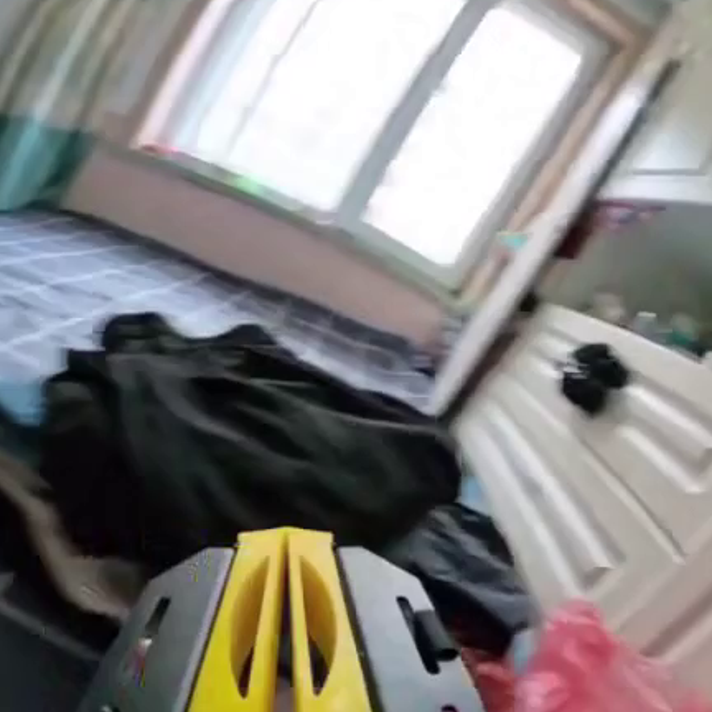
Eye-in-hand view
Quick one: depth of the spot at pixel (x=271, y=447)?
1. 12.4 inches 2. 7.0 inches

1

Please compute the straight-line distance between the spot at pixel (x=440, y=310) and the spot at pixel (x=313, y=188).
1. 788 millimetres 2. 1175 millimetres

1

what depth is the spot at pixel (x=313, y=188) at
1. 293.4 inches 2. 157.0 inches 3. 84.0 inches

3

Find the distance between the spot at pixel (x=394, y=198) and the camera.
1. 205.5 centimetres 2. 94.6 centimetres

1

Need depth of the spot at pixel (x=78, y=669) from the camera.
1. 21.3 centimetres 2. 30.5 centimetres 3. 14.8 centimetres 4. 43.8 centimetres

2

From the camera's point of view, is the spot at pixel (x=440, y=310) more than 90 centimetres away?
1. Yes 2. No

1

